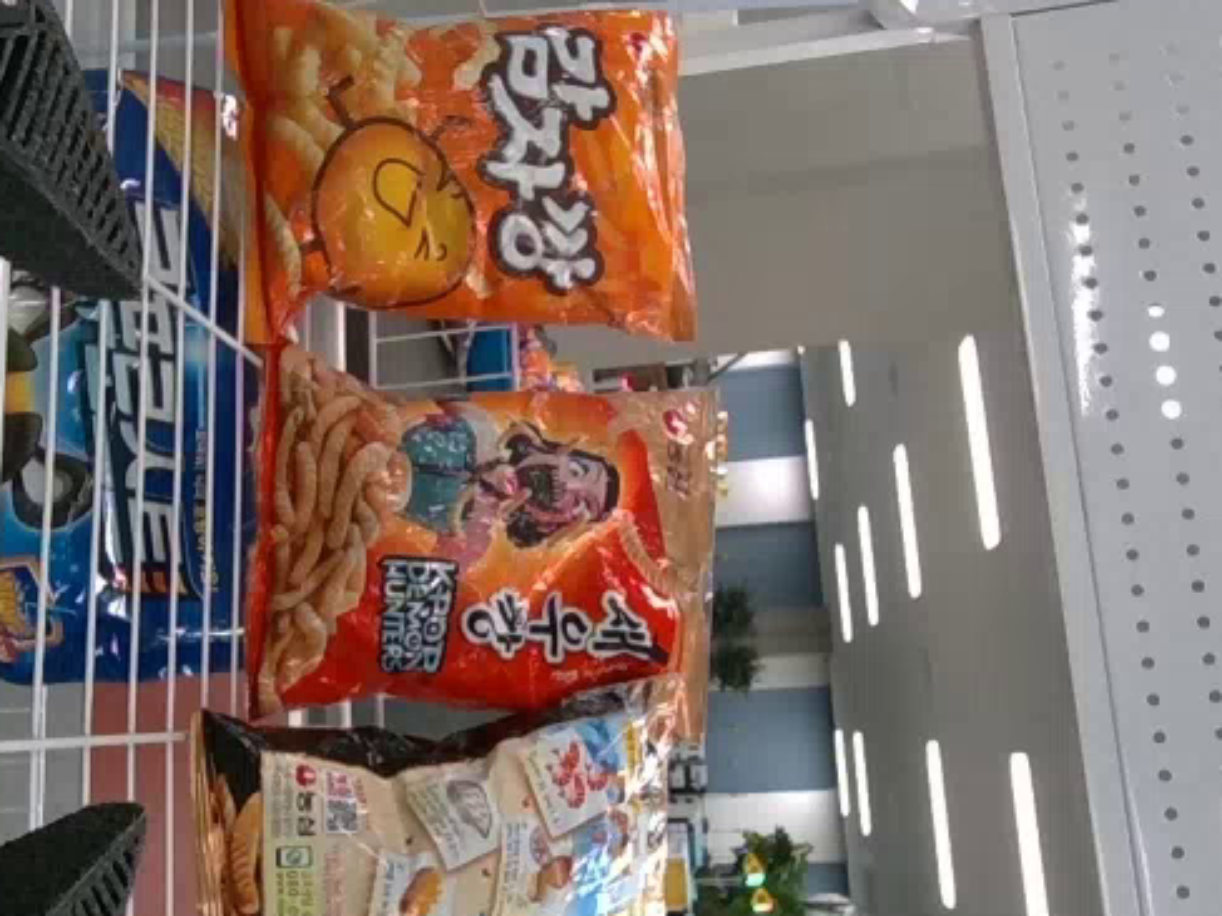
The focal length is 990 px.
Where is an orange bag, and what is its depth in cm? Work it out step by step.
Location: (480, 169)
Opposite edges: (246, 150), (680, 145)
Size in the image = √((680 - 246)² + (150 - 145)²) = 434 px
Real size ≈ 21.0 cm
Distance = focal length × real size / size in the image = 990 × 21.0 / 434 = 47.9 cm
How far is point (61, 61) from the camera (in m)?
0.128
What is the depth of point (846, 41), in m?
0.494
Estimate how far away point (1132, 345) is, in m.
0.444
